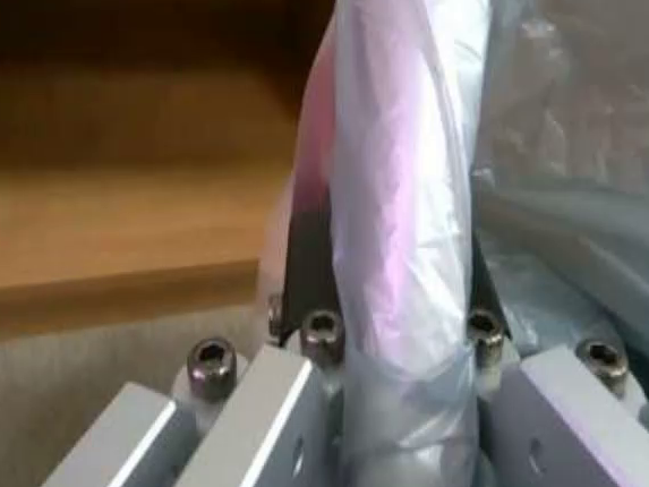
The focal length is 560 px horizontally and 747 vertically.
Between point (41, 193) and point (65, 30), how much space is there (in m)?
0.179

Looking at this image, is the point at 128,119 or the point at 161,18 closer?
the point at 128,119

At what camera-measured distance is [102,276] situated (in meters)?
0.426

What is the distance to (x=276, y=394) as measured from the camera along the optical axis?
0.086 m

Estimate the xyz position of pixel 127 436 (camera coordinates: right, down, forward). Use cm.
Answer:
(-2.9, 2.1, 8.3)

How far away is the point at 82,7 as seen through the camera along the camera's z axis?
0.585 m

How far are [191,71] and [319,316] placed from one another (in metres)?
0.521

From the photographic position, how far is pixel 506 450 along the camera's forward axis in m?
0.094

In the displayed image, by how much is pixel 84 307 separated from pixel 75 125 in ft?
0.426

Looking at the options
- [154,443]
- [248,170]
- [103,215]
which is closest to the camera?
[154,443]

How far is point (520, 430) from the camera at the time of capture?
0.090m

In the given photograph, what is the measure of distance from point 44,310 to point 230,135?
21.0cm

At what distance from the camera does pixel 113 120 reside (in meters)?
0.512

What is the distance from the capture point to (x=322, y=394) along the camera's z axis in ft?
0.313

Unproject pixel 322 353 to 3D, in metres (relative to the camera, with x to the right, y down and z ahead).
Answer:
(0.000, 0.015, 0.102)

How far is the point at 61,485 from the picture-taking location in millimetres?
76

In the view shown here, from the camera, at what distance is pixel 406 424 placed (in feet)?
0.302

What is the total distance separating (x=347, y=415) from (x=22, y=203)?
0.420 metres

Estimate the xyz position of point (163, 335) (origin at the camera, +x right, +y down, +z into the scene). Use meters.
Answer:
(-0.142, 0.060, 0.491)

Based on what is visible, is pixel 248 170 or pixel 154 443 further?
pixel 248 170

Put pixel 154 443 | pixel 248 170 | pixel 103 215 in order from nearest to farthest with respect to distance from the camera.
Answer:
pixel 154 443 → pixel 103 215 → pixel 248 170

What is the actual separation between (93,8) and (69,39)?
5.1cm
